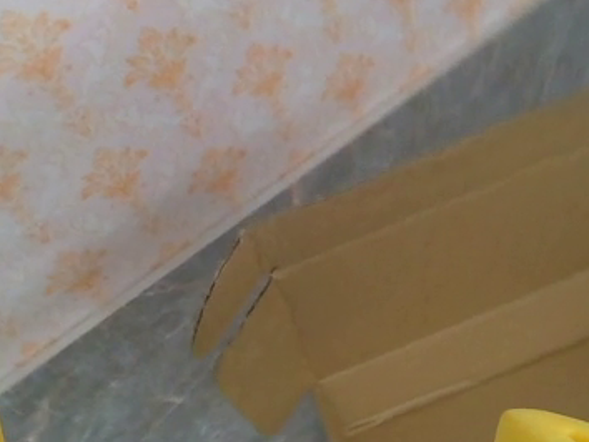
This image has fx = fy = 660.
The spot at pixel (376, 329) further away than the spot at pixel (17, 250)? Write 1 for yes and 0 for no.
0
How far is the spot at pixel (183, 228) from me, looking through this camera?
56.5 centimetres
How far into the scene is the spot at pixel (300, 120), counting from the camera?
57.3 centimetres
